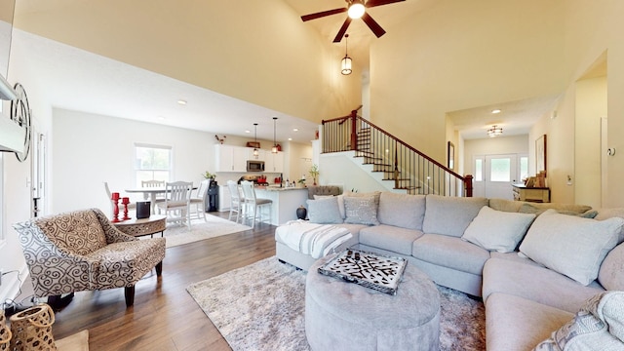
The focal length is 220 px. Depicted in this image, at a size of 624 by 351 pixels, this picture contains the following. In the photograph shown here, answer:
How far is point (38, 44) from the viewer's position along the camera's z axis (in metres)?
2.39

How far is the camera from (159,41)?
3.04 meters

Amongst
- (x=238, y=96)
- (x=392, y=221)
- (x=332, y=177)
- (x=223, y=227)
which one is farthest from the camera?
(x=332, y=177)

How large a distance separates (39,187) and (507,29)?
8.75 meters

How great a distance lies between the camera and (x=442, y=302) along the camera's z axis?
201cm

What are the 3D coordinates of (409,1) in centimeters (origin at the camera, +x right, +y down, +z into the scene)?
(228, -405, 509)

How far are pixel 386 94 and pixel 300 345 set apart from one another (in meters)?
6.14

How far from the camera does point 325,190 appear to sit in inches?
219

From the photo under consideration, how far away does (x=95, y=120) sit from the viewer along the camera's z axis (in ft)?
16.1

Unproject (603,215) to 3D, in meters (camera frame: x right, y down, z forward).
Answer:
(2.25, 0.31, 1.69)

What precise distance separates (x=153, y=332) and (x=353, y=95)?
7.57 m

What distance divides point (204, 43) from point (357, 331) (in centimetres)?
425

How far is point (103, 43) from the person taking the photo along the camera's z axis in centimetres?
261

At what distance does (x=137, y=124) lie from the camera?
5484 mm

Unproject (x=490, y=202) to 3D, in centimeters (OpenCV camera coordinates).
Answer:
(209, 31, 256)

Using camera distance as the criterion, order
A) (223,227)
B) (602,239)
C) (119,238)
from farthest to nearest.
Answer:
(223,227) → (119,238) → (602,239)

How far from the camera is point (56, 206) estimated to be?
177 inches

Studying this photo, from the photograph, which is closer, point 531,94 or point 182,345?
point 182,345

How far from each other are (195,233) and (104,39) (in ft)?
10.5

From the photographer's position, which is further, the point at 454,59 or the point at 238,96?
the point at 454,59

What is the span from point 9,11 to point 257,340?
2.89 m

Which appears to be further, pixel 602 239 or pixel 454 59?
pixel 454 59

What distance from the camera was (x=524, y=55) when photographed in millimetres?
4180
